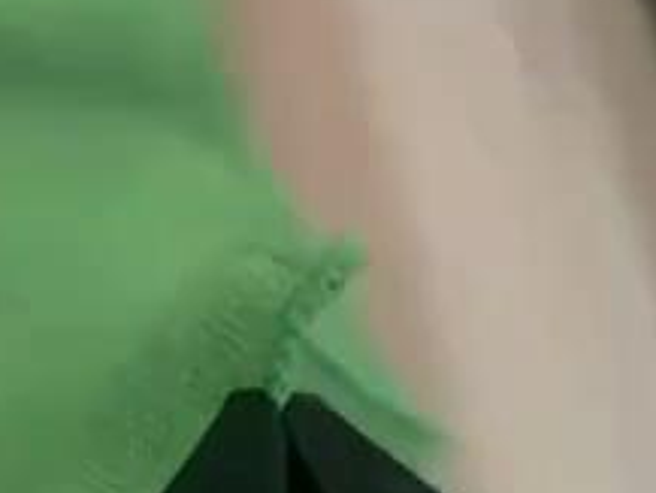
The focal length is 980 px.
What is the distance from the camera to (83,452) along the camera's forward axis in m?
0.15

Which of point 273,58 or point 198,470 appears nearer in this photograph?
point 198,470

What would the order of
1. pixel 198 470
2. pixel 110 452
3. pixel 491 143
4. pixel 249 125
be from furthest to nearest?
pixel 491 143
pixel 249 125
pixel 110 452
pixel 198 470

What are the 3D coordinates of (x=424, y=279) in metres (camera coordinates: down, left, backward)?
(0.007, -0.019, -0.204)

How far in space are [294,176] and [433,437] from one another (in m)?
0.06

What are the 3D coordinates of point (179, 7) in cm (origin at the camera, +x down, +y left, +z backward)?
(-4.5, 2.9, -18.5)

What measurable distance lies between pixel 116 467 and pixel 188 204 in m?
0.05

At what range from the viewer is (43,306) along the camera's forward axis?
160mm

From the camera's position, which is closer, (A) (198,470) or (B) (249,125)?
(A) (198,470)

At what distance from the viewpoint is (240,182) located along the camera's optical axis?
0.605 ft

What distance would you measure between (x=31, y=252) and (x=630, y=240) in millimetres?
143

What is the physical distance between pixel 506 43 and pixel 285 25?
6.0 centimetres

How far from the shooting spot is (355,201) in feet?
0.66

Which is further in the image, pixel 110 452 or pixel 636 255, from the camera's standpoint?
pixel 636 255

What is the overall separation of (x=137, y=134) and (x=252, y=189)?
24mm

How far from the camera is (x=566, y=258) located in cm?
22.7

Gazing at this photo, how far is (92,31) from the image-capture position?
0.573 feet

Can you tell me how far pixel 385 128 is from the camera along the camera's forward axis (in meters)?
0.21

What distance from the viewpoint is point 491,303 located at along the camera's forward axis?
21.1 centimetres

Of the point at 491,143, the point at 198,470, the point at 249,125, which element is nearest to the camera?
the point at 198,470

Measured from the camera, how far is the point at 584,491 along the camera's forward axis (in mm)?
209

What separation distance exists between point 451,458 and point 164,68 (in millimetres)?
93

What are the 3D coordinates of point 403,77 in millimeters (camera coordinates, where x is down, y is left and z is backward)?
(-36, -15, -218)
